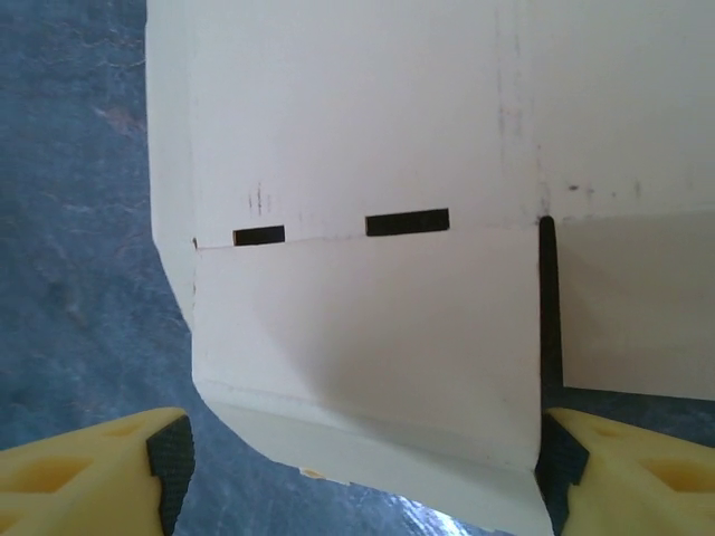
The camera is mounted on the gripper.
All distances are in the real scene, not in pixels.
| distance between point [331, 60] and point [40, 433] | 27.7 centimetres. |
| depth at point [24, 420] | 26.2 centimetres. |
| distance between point [420, 251] and point [24, 420] | 29.6 centimetres. |
| depth of point [408, 109] | 8.6 centimetres. |
